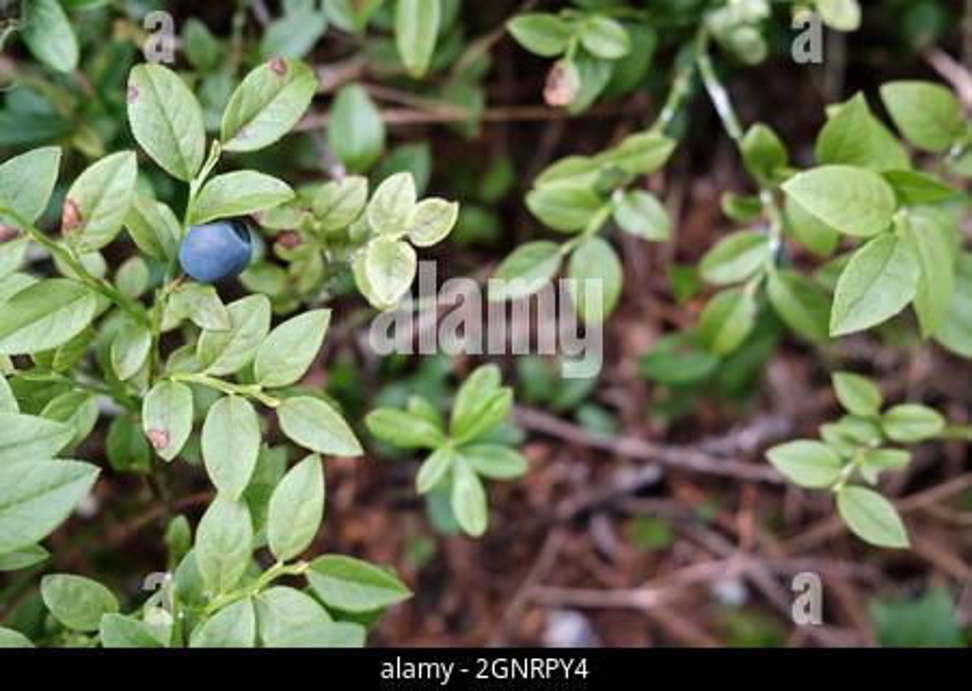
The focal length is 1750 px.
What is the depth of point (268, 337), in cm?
18.7
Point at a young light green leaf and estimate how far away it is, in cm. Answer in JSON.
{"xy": [167, 119], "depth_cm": 18.7}
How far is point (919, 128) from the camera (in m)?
0.222
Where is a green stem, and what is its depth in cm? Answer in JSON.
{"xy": [227, 387], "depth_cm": 18.8}
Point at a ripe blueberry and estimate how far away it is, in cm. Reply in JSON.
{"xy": [217, 249], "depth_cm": 18.5}
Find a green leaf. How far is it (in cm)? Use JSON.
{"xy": [934, 266], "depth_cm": 20.4}
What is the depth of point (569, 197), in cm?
22.8
